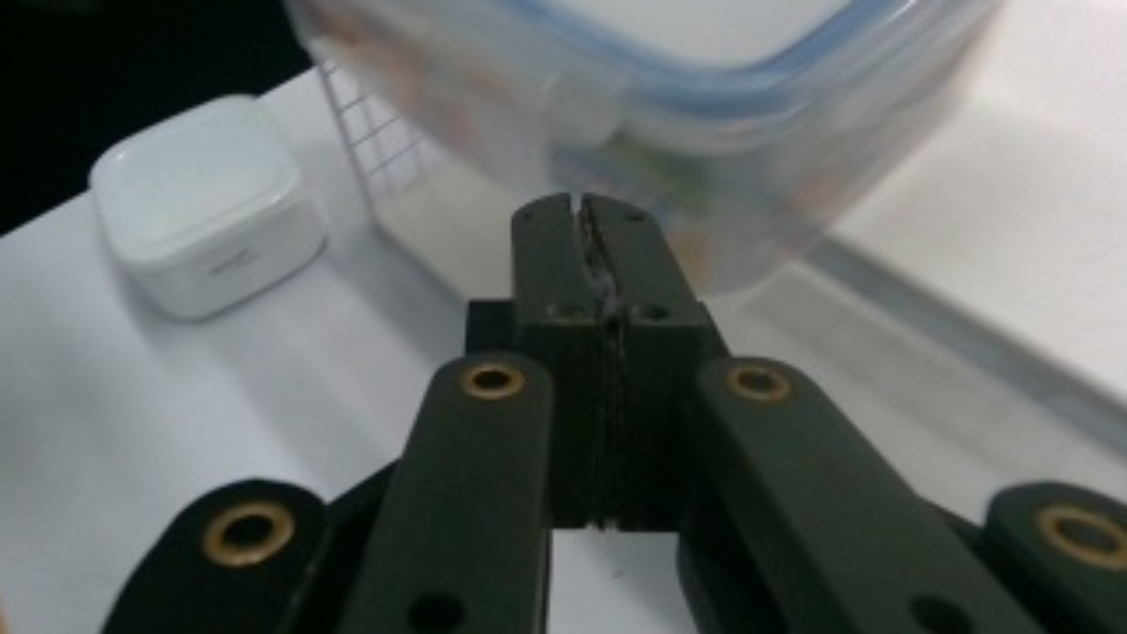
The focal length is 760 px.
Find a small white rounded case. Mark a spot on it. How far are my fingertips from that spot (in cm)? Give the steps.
Where the fingertips would meet: pixel (573, 260), depth ≈ 11.2 cm
Small white rounded case: pixel (204, 197), depth ≈ 43.1 cm
Ahead = object depth − fingertip depth = 43.1 − 11.2 = 31.9 cm
Right of the fingertips ≈ -18.4 cm
Down from the fingertips ≈ -1.7 cm
Distance = √(ahead² + right² + down²) = √(31.9² + (-18.4)² + (-1.7)²) = 36.9 cm
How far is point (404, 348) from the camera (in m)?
0.42
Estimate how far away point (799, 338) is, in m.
0.37
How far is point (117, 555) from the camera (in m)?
0.36
